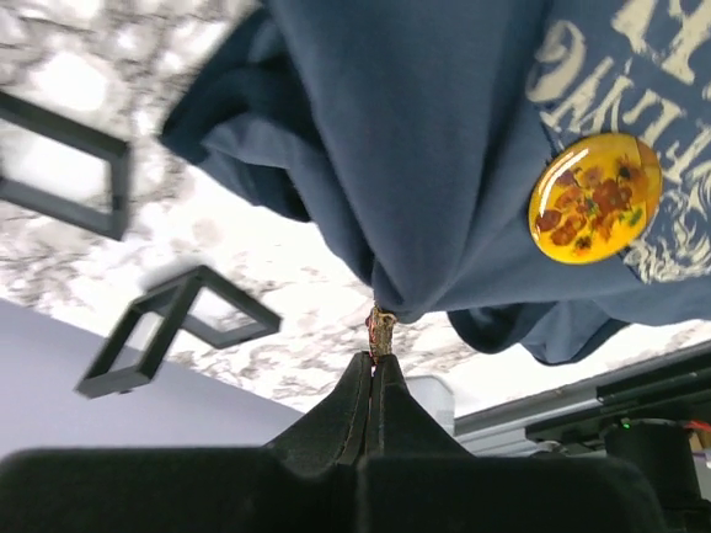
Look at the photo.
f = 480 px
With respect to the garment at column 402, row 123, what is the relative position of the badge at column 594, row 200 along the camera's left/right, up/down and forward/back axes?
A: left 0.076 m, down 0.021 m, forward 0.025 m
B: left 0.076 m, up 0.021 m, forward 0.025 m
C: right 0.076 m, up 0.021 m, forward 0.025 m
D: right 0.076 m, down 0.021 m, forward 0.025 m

D

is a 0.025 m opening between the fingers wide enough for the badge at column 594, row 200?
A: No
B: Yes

A

